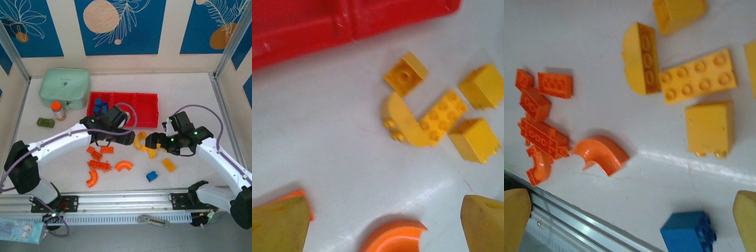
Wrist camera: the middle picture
What depth does the camera see the long studded brick at <442, 117> at? Answer: 24.0 cm
What depth does the camera see the surface at <457, 148> at? Answer: 25.1 cm
What depth does the camera see the surface at <399, 107> at? Answer: 20.7 cm
What depth does the camera see the surface at <419, 226> at? Answer: 22.7 cm
What depth does the camera see the surface at <475, 175> at? Answer: 25.9 cm
What depth does the camera see the surface at <305, 157> at? Answer: 21.6 cm
What's the distance from my viewpoint to the surface at <326, 86>? Answer: 22.3 cm
37 cm — is the surface at <427, 238> closer than that to the camera? Reply YES or NO. Answer: YES
